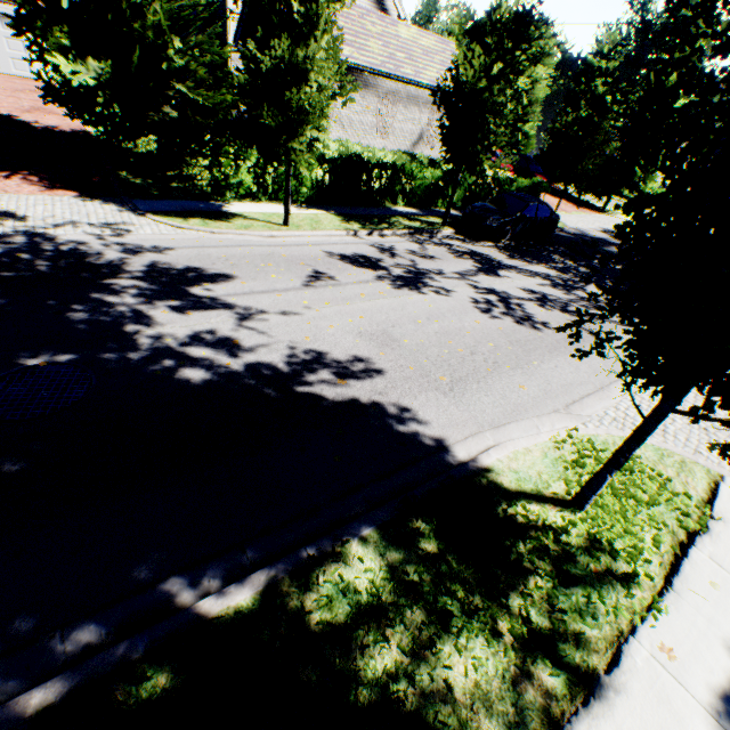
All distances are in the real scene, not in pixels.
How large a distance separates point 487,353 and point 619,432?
99.6 inches

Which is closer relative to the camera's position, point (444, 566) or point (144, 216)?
point (444, 566)

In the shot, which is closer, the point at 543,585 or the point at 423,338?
the point at 543,585

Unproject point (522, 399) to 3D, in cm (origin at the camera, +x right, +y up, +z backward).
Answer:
(264, -58, -611)

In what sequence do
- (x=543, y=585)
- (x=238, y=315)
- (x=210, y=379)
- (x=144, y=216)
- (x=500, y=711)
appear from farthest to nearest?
(x=144, y=216) > (x=238, y=315) > (x=210, y=379) > (x=543, y=585) > (x=500, y=711)

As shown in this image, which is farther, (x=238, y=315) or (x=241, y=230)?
(x=241, y=230)

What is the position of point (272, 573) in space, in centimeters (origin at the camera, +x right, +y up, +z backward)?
(-81, -181, -318)

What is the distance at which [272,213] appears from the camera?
1228 centimetres

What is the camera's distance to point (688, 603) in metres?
3.61

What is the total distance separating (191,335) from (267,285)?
2.47m

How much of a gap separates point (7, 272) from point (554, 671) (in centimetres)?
967

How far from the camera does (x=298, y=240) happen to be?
35.8 ft

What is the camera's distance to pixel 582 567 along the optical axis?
3.73 m

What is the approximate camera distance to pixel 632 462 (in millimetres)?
5094

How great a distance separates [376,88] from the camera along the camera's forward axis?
55.4 ft

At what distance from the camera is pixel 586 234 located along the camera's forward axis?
1991 cm

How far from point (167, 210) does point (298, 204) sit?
487 centimetres

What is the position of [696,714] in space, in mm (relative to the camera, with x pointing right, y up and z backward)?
(2614, -2757, -2879)

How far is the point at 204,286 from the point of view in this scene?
743cm

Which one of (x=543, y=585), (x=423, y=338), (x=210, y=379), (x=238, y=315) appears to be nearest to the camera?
(x=543, y=585)

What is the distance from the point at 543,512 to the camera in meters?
4.19

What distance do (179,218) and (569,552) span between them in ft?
37.9

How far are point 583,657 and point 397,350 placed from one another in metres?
4.73
